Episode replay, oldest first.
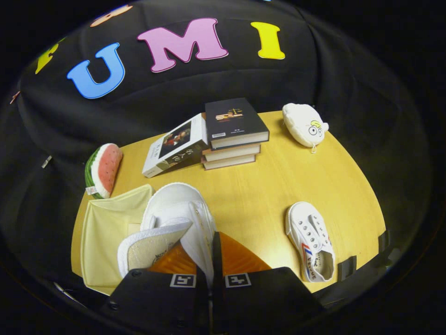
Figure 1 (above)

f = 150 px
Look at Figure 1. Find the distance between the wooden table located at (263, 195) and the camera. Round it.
39 centimetres.
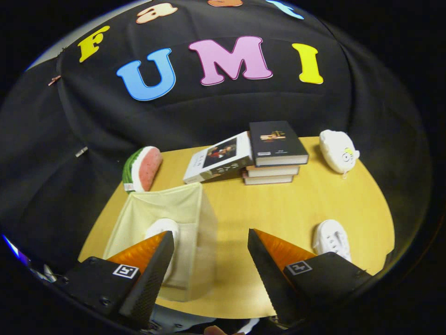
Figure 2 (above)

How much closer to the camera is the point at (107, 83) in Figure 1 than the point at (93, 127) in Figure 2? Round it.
25 centimetres.
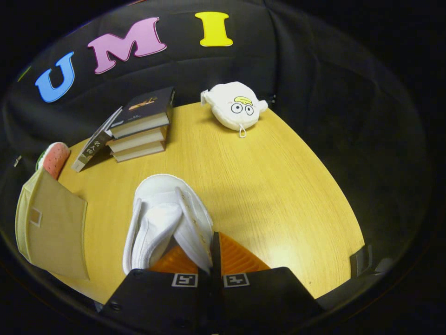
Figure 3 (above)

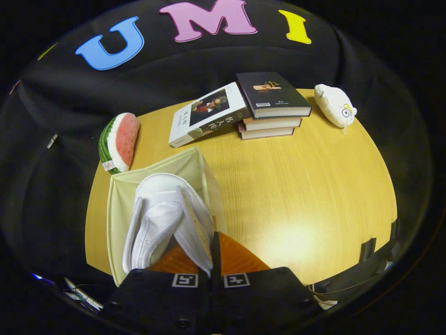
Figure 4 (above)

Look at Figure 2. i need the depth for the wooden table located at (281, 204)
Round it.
42 centimetres.
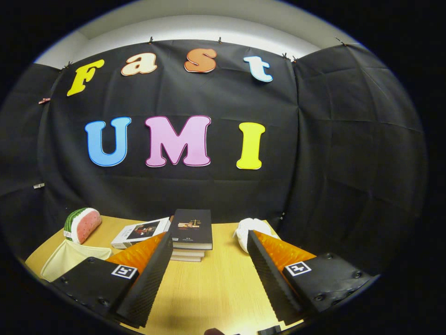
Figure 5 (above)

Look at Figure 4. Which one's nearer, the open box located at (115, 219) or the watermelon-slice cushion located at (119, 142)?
The open box.
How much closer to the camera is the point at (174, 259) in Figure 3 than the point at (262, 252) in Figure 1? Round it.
20 centimetres.
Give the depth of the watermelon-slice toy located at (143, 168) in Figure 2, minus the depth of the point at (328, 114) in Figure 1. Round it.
-21 centimetres.
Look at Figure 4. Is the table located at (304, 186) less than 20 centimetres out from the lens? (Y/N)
N.
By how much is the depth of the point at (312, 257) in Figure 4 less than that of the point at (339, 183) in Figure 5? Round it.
40 centimetres.
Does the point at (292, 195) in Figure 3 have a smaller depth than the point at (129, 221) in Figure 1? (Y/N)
Y.
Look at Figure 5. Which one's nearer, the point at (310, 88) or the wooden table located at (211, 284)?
The wooden table located at (211, 284).
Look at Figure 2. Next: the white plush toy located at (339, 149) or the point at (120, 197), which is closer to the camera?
The white plush toy located at (339, 149).
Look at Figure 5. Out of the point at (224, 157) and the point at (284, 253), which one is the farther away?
The point at (224, 157).
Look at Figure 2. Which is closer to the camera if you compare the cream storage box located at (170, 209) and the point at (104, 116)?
The cream storage box located at (170, 209).
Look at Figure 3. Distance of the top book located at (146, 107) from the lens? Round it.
35 centimetres.
